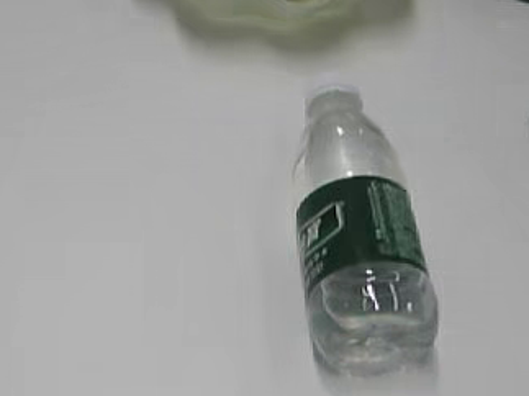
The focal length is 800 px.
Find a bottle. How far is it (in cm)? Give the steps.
Location: (367, 283)
Edge pixels: (298, 236), (413, 220)
Size in the image = sqrt((413 - 298)**2 + (236 - 220)**2) = 116 px
Real size ~ 5.5 cm
Distance = focal length * real size / size in the image = 800 * 5.5 / 116 = 37.9 cm
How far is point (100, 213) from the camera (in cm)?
45.3
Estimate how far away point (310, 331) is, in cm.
38.8
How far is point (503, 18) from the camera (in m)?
0.555
